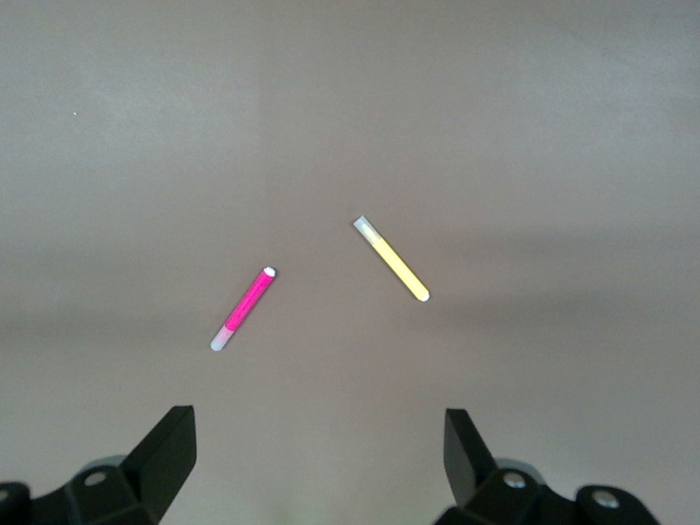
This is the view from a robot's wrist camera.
<question>Would the magenta pen at pixel <243, 308> sit on the left once the photo is rotated through 180 degrees?</question>
<answer>no</answer>
<question>Is it wrong to say the magenta pen at pixel <243, 308> isn't to the right of the yellow pen at pixel <391, 258>?</question>
<answer>no</answer>
